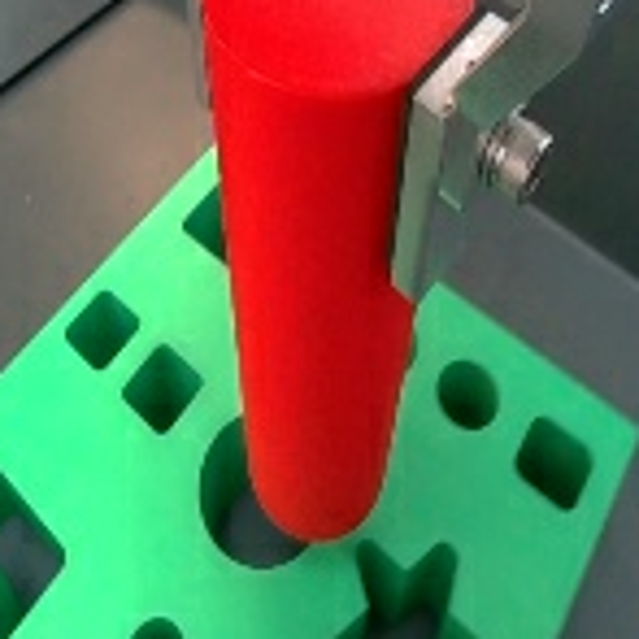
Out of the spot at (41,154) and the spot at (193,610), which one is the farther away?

spot at (41,154)

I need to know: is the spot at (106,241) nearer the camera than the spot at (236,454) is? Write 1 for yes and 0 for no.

0

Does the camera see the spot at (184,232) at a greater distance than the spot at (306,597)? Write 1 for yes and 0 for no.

1

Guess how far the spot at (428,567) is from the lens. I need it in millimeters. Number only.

269

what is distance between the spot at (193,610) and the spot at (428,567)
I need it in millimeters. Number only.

91

